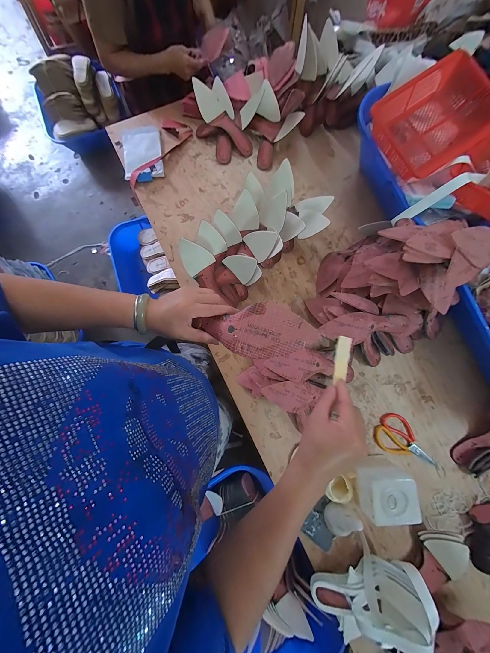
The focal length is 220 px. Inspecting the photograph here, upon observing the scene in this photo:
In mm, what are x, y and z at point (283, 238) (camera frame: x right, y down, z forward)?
(115, -261, 667)

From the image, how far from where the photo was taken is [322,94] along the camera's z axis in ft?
2.54

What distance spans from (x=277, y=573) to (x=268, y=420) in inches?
15.47

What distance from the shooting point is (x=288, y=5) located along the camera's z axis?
1688mm

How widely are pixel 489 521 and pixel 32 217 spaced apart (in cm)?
280.8

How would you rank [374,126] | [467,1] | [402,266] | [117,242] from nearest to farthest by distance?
1. [402,266]
2. [374,126]
3. [467,1]
4. [117,242]

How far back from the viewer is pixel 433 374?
0.70m

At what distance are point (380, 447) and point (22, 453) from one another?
805 millimetres

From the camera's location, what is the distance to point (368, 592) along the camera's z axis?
0.54 metres

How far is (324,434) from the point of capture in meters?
0.29

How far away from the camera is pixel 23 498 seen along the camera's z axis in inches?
5.48

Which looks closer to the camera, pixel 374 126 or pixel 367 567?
pixel 367 567

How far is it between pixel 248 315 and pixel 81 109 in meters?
2.06

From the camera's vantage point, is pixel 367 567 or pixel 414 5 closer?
pixel 367 567

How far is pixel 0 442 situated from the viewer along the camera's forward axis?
14.5cm

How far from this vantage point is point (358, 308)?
23.05 inches

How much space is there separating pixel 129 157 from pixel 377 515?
1.29 metres

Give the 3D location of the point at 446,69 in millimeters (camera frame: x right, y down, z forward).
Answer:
(543, -693, 607)

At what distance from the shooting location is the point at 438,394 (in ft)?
2.27

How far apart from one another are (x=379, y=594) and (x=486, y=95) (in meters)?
1.31

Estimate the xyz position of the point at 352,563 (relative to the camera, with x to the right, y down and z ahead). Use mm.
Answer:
(284, 629, 596)

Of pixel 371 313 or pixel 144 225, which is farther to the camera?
pixel 144 225

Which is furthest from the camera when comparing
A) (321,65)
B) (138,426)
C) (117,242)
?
(117,242)
